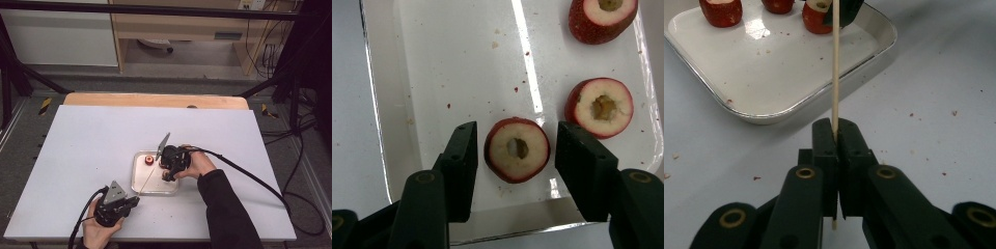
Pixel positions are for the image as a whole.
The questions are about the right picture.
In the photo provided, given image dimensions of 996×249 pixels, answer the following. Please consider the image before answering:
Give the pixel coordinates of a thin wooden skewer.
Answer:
(835, 62)

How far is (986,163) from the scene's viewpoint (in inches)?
5.96

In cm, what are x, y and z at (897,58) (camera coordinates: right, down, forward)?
(5.6, -5.5, 19.4)

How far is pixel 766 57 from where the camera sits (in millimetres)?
164

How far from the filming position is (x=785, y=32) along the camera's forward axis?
182 mm

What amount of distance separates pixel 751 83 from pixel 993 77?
0.20 m

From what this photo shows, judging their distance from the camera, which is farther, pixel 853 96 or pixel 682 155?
pixel 853 96

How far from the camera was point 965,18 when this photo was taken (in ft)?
0.81

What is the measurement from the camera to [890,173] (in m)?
0.07

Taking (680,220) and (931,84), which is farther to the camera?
(931,84)

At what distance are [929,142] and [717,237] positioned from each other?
13.8 cm

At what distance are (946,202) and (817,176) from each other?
9.8cm

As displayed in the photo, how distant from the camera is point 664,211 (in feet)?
0.33

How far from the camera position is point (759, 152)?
0.416ft

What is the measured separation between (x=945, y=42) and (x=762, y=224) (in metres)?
0.23

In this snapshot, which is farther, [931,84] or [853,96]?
[931,84]

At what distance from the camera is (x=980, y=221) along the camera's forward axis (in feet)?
0.19

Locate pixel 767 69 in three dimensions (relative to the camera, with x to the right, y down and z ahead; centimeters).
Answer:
(-4.5, -3.9, 15.8)
